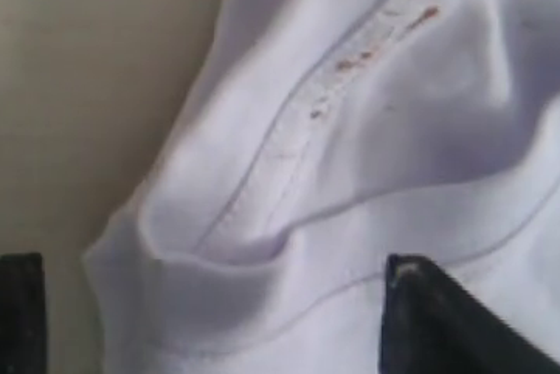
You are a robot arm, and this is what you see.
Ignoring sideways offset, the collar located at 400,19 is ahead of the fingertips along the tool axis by 3.3 cm.
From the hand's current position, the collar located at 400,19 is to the right.
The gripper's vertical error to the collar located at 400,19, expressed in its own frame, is 3.8 cm up.
